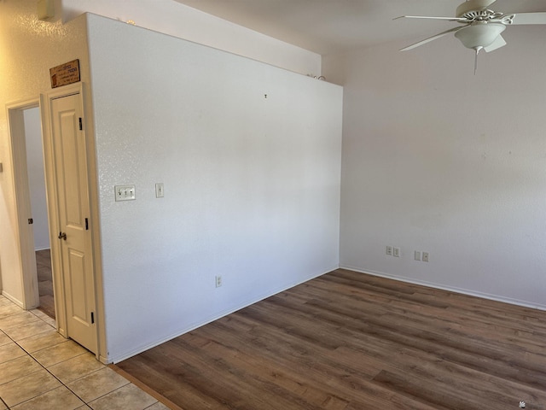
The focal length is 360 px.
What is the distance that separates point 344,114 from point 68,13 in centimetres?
345

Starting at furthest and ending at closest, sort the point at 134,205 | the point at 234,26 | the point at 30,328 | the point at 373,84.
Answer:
the point at 373,84
the point at 234,26
the point at 30,328
the point at 134,205

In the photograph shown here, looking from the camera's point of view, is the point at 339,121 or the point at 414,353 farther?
the point at 339,121

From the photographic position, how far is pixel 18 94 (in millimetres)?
3230

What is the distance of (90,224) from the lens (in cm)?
264

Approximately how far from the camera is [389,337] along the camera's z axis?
316cm

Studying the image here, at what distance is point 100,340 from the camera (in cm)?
271

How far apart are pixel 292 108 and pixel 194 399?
3117mm

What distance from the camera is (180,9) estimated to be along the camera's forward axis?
339 cm

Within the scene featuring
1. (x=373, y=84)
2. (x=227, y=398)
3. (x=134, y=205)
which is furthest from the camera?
(x=373, y=84)

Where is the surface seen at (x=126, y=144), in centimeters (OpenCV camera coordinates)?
(-110, -45, 270)

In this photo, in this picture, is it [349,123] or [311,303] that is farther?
[349,123]

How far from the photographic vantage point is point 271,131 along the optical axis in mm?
3963

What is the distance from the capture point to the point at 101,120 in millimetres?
2535

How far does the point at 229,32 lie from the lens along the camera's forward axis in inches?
152

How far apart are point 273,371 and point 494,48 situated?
2865 millimetres

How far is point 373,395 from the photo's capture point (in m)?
2.38

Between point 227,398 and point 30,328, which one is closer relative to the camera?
point 227,398

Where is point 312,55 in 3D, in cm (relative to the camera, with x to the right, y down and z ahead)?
(55, -207, 496)

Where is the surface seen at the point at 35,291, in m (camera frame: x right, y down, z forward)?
(-2.46, 0.90, 3.72)

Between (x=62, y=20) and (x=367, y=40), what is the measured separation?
10.8 feet

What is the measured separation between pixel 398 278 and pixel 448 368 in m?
2.06

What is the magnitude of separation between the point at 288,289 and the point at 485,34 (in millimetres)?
3172
